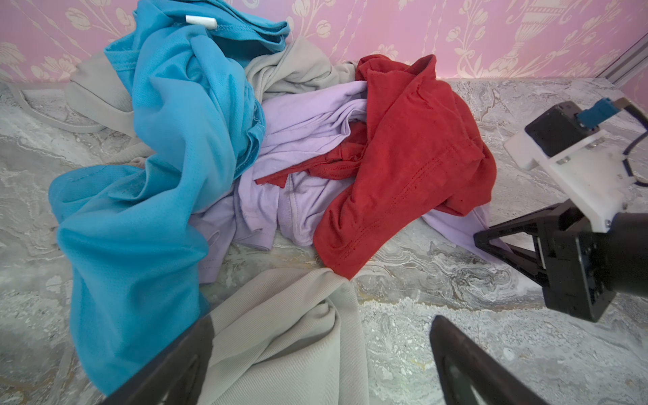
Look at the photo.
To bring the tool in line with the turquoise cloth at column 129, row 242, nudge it left.
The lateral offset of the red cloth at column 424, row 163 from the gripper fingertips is 10.1 centimetres to the right.
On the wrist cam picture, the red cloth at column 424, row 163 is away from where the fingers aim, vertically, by 1.8 centimetres up.
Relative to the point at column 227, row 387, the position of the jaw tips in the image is higher.
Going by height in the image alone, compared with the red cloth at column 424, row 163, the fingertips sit lower.
